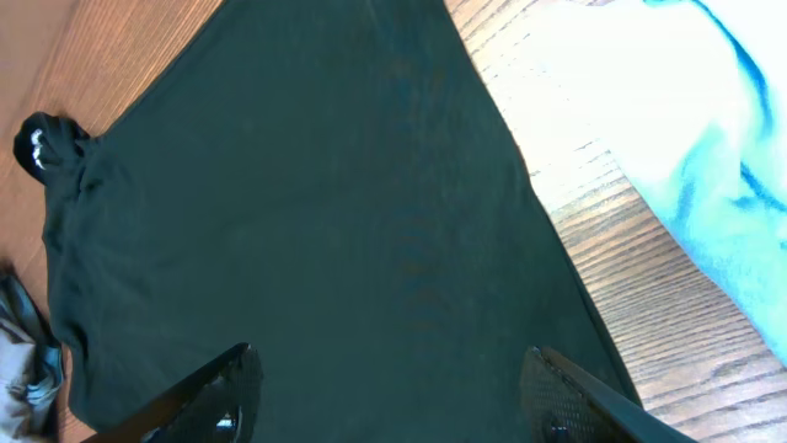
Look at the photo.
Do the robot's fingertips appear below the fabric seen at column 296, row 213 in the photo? Yes.
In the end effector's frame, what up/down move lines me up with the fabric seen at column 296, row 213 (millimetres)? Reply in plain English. The TCP, moving up or down in the gripper's frame to center on the fabric seen at column 296, row 213, needs to go 59 millimetres down.
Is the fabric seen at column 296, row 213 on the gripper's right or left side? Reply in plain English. Measured against the claw, the fabric seen at column 296, row 213 lies left.
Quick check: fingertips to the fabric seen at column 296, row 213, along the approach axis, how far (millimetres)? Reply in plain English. In the pointing direction, the distance still to close between the jaws and the fabric seen at column 296, row 213 is 225 millimetres.
